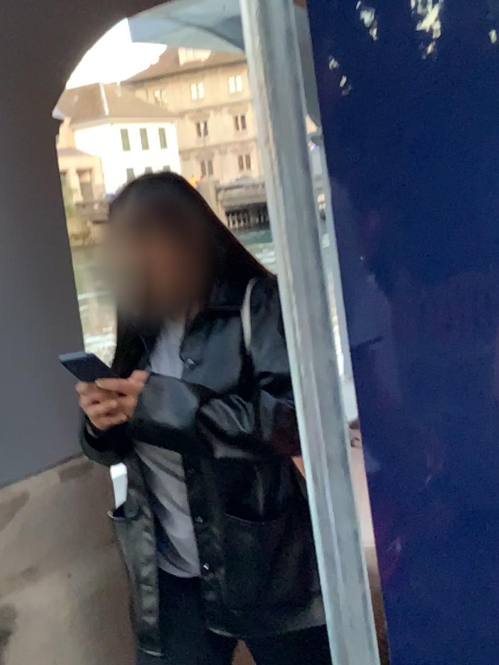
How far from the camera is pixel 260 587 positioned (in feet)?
5.83

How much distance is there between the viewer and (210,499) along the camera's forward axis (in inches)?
68.7

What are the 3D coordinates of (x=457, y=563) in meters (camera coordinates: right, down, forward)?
(0.11, 0.13, 0.54)

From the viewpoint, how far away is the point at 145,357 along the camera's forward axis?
5.69 ft

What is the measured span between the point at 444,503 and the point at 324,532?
80 millimetres

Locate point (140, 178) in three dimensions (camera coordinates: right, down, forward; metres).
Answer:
(-0.20, -0.28, 1.77)

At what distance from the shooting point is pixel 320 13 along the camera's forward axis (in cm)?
51

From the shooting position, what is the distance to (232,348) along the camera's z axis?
1702 mm

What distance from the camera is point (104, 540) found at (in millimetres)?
2214

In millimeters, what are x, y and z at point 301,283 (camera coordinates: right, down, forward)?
(29, -27, 544)

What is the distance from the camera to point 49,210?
2161 millimetres

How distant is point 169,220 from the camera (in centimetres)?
174

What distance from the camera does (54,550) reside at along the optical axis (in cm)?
208

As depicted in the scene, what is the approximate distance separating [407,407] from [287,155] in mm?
152
